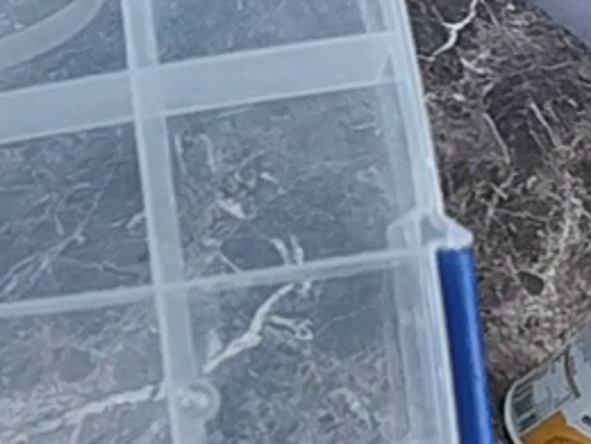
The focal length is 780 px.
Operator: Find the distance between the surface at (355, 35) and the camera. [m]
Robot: Around 0.09 metres.
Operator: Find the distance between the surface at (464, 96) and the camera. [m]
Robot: Around 0.50 metres.
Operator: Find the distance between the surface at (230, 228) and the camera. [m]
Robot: Around 0.08 metres.
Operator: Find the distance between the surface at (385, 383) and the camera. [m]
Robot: Around 0.08 metres.
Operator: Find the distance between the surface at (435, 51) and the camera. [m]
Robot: Around 0.52 metres.
